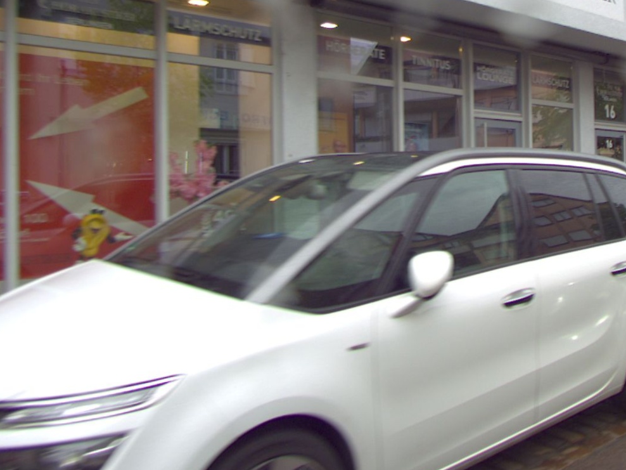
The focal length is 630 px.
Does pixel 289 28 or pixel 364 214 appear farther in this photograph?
pixel 289 28

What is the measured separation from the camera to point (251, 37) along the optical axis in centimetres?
628

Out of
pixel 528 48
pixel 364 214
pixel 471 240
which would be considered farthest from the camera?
pixel 528 48

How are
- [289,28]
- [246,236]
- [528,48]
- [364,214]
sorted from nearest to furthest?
[364,214] < [246,236] < [289,28] < [528,48]

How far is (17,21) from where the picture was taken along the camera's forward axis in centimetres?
609

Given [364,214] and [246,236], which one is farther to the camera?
[246,236]

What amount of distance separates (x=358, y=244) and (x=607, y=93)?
705cm

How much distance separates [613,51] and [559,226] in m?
6.62

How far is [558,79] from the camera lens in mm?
8733

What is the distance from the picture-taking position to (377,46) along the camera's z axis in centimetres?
710

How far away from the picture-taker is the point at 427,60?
7408 millimetres

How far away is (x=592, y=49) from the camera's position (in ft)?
27.8

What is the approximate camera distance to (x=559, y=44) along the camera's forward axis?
8.01 meters

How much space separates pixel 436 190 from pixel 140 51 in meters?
3.88

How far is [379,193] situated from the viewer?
2655 millimetres

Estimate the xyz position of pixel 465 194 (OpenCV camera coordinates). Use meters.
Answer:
(0.81, -0.20, 3.25)

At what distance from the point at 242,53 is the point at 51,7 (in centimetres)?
226

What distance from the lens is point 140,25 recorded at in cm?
575

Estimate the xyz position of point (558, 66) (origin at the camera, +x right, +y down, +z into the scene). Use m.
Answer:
(3.85, -2.52, 9.28)

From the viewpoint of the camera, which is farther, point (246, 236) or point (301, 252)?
point (301, 252)

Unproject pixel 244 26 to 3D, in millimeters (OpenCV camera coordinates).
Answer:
(-666, -1980, 6242)

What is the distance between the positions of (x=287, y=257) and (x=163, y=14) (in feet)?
9.53

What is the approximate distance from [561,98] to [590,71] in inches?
31.0
